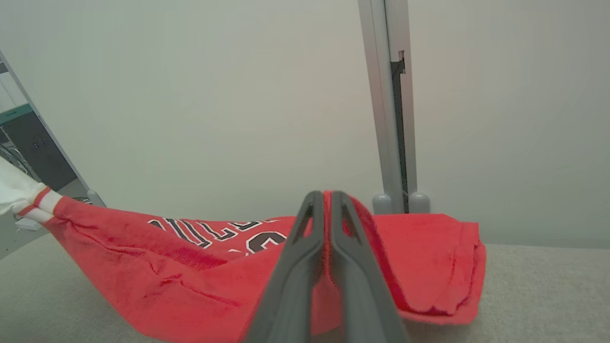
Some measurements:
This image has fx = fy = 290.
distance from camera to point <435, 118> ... 19 inches
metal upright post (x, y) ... <387, 91>
